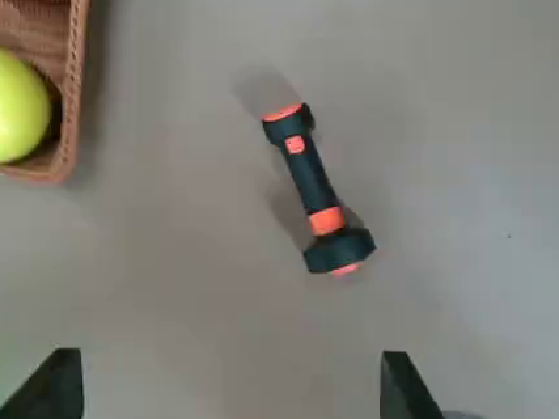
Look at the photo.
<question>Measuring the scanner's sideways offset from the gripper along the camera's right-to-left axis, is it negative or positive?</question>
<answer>negative</answer>
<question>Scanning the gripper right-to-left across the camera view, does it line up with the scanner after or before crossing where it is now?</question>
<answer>before</answer>
